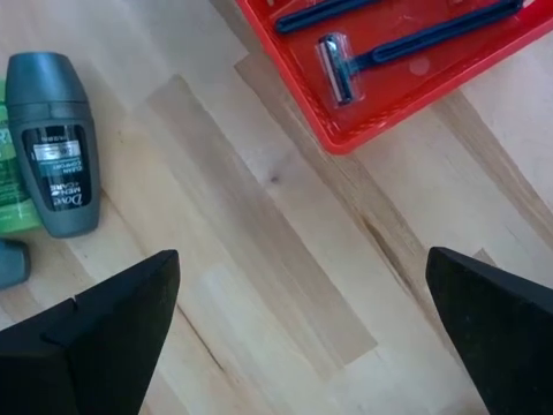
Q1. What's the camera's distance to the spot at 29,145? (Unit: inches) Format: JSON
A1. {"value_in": 8.4}

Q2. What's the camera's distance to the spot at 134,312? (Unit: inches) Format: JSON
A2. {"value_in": 3.1}

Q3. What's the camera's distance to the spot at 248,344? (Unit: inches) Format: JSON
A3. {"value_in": 9.7}

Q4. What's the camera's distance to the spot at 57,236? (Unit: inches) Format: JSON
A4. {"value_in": 9.3}

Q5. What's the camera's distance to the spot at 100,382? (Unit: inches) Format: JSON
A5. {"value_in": 2.6}

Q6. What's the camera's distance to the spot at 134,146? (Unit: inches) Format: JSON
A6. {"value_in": 9.7}

